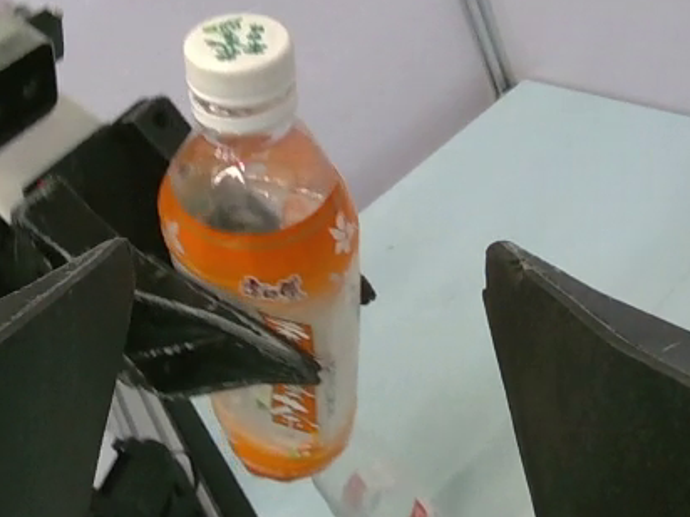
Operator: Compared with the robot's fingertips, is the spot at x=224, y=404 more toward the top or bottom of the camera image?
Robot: bottom
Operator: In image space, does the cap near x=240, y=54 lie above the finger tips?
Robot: yes
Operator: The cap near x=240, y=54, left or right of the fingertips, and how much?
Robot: left: 1.8 cm
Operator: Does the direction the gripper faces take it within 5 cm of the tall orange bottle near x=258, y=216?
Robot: yes
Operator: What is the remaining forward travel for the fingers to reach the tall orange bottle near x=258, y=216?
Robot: 3.3 cm
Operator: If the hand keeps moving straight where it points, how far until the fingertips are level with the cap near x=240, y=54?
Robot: 5.4 cm
